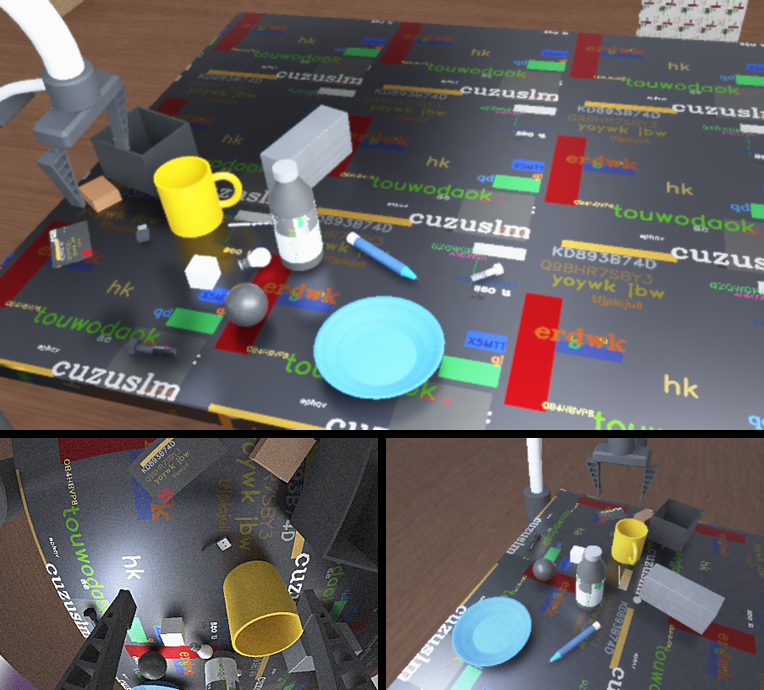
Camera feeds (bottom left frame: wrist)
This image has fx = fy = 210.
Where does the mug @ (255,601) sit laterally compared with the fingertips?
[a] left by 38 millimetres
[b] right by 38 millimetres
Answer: [b] right by 38 millimetres
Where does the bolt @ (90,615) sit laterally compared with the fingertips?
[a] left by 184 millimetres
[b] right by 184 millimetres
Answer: [a] left by 184 millimetres
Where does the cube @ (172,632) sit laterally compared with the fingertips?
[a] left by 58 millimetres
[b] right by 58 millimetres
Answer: [a] left by 58 millimetres
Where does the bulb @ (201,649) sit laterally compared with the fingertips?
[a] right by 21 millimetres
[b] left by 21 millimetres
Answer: [b] left by 21 millimetres
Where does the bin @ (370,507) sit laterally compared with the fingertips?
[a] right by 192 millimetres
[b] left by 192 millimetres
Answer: [a] right by 192 millimetres
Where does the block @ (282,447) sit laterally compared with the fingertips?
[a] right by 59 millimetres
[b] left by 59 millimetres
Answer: [a] right by 59 millimetres
